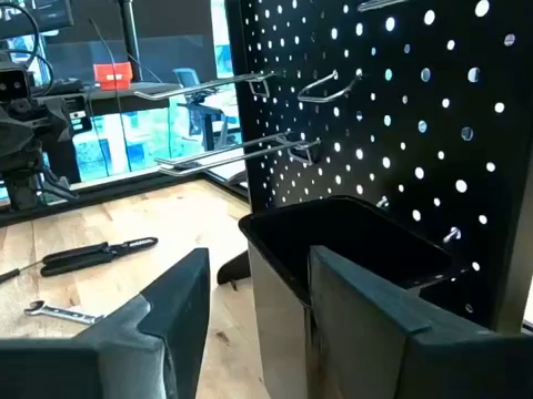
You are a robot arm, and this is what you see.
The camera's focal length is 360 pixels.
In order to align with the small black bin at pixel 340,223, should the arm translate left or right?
right
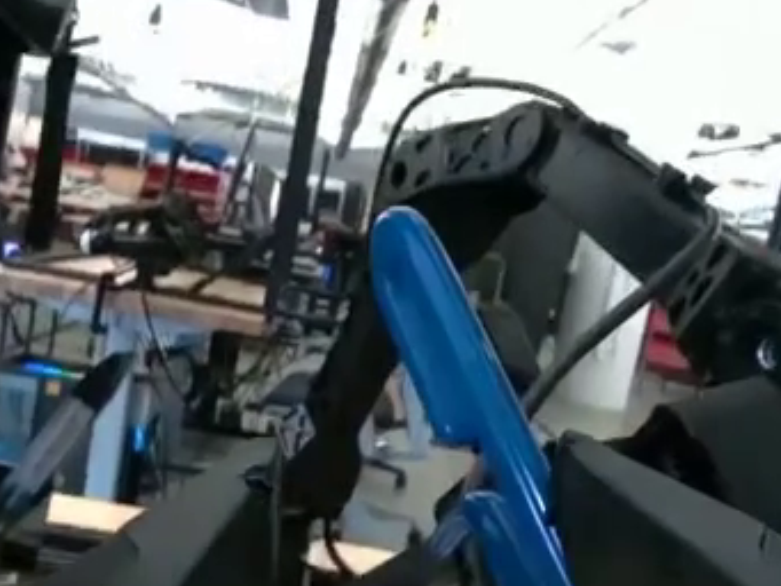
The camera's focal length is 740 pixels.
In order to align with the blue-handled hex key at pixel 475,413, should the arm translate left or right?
right
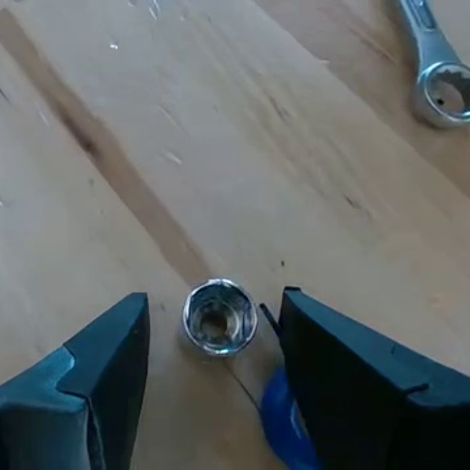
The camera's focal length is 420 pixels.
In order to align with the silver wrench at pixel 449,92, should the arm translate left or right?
right
